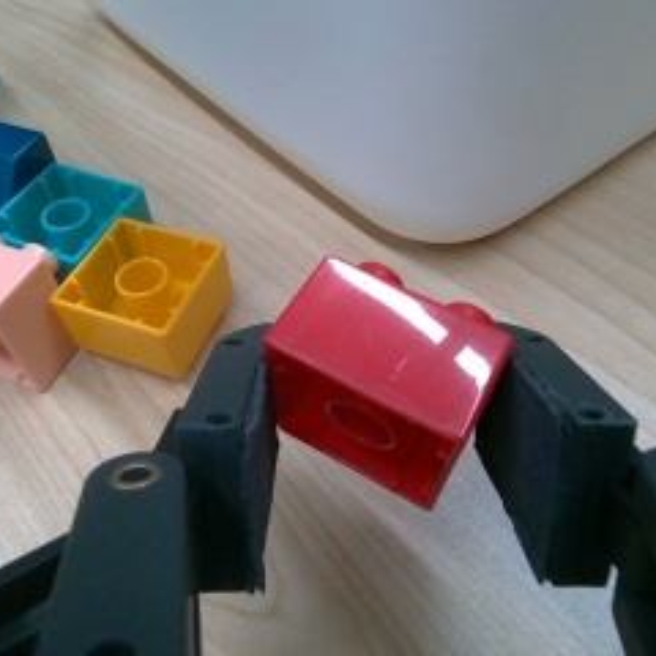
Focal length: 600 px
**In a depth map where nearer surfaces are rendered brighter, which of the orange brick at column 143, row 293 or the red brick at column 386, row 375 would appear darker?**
The orange brick.

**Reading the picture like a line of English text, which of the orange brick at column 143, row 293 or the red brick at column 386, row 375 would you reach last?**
The red brick.

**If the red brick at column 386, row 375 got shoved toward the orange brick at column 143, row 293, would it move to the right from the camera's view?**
No.

